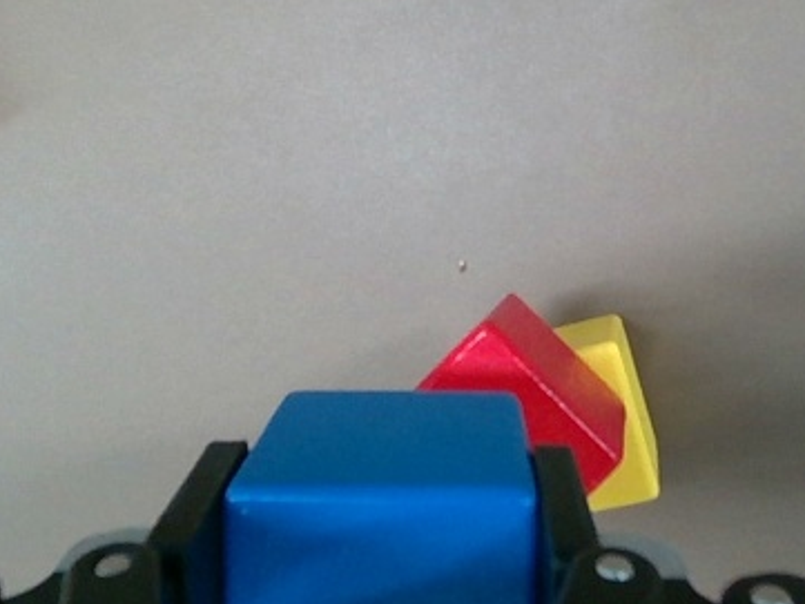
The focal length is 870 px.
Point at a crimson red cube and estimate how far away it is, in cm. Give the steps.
Location: (513, 353)
Endpoints: (466, 338), (603, 475)
Size in pixels = sqrt((603 - 466)**2 + (475 - 338)**2) = 194 px
Actual size ~ 4.6 cm
Distance from the camera = focal length * actual size / size in pixels = 870 * 4.6 / 194 = 20.6 cm
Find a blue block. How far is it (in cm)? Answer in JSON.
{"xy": [380, 549], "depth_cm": 13.2}
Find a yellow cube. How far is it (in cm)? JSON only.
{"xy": [596, 337], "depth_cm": 27.3}
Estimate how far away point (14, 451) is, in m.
0.35
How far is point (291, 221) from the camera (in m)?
0.33
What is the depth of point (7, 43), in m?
0.35
